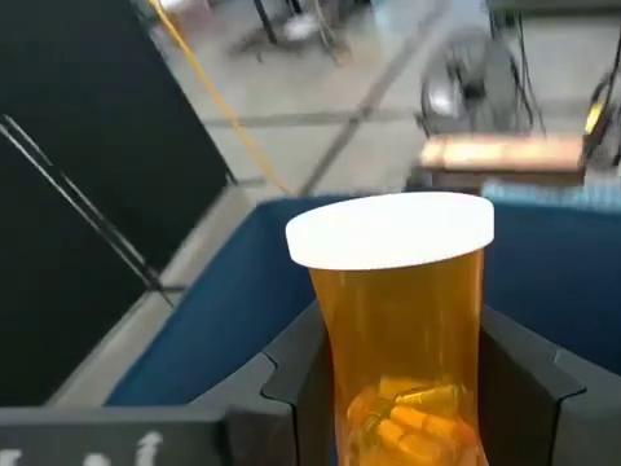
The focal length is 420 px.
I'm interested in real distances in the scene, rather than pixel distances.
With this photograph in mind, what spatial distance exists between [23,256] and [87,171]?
38.0 centimetres

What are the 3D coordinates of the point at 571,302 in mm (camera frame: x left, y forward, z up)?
(-216, 325, -57)

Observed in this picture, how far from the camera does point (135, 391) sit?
0.346 m

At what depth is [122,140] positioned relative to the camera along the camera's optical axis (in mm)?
1798

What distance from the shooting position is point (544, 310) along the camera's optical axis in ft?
1.128

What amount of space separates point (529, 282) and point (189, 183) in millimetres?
1938

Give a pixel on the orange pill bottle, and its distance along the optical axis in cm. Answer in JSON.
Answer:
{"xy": [391, 339], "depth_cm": 7.6}

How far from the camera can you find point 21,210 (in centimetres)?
153.3

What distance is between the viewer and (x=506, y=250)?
333 millimetres

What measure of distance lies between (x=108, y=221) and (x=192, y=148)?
0.529 metres

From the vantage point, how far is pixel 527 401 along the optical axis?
6.4cm

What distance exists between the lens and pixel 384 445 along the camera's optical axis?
8.0cm

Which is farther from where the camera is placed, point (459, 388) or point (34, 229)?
point (34, 229)

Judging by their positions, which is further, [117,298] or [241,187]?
[241,187]

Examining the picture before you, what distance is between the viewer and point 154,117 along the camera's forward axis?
6.233 feet

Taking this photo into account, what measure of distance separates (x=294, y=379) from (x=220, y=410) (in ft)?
0.095

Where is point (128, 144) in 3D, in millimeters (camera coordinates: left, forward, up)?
(747, 1819, 367)
